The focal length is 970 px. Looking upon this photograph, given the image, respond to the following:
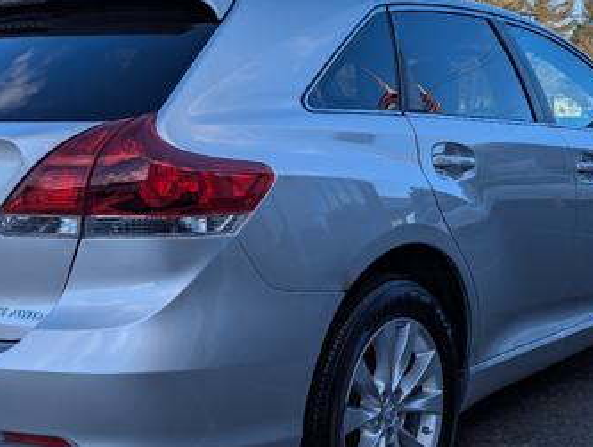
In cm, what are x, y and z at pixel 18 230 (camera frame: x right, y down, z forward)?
(-66, 2, 228)

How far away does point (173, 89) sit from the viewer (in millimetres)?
2431

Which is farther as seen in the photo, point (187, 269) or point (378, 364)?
point (378, 364)

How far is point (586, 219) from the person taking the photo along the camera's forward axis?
3.99 metres

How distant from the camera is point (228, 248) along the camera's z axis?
2.28 metres

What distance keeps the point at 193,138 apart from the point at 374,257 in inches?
25.9

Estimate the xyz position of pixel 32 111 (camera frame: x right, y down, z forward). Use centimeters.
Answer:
(-68, -29, 246)

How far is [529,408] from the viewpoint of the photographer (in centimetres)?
433

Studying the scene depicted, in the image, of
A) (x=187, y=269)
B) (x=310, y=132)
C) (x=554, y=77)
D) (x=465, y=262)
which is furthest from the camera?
(x=554, y=77)

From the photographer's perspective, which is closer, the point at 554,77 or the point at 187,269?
the point at 187,269

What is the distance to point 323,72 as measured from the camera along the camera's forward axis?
2.81 m

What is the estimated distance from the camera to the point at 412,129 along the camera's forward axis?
9.98 ft

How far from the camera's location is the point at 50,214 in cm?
226

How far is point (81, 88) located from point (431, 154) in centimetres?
115

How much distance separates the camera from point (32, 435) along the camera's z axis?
7.32 ft

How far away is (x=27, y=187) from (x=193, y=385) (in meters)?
0.61

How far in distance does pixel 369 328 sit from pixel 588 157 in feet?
5.74

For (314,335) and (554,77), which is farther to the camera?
(554,77)

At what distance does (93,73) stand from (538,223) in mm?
1830

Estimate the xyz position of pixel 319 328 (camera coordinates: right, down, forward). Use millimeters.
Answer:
(59, 272, 2525)

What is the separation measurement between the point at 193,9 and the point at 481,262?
1.29 meters

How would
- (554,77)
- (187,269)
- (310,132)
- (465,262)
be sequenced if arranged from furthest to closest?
(554,77)
(465,262)
(310,132)
(187,269)

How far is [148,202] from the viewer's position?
225cm
